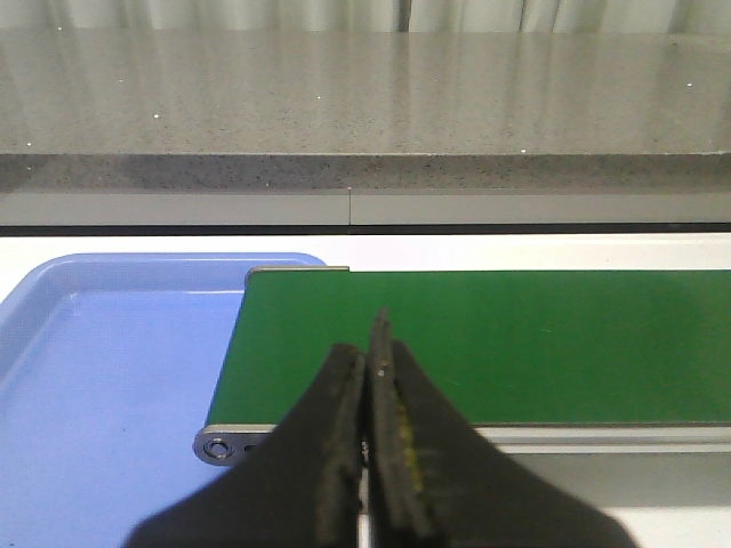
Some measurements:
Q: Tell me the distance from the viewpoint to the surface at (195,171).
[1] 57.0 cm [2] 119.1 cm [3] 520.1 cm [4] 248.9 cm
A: [1] 57.0 cm
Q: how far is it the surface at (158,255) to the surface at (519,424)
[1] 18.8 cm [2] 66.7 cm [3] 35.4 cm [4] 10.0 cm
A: [3] 35.4 cm
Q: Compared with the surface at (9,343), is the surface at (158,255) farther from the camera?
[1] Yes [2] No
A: [1] Yes
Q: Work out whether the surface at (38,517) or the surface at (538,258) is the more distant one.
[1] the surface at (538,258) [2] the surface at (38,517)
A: [1] the surface at (538,258)
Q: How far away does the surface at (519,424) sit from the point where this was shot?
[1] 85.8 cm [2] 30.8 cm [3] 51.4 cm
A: [2] 30.8 cm
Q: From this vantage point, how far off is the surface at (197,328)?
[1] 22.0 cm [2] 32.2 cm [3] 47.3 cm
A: [3] 47.3 cm
